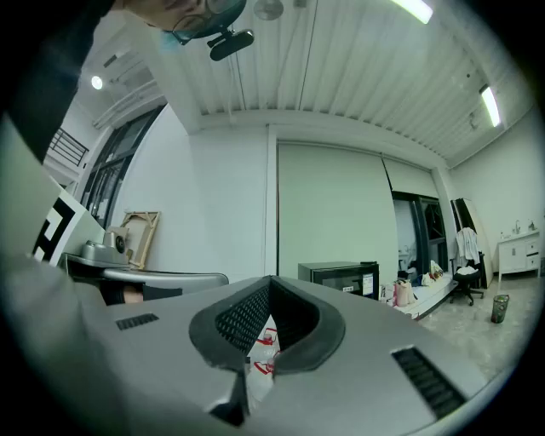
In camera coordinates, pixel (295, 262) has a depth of 4.3 feet.
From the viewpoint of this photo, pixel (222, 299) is 0.2 feet away.
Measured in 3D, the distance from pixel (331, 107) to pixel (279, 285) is 7.3 feet.
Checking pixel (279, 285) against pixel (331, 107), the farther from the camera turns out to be pixel (331, 107).
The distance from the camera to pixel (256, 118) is 5.0 feet.
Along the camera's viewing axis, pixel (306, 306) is 0.2 feet out.
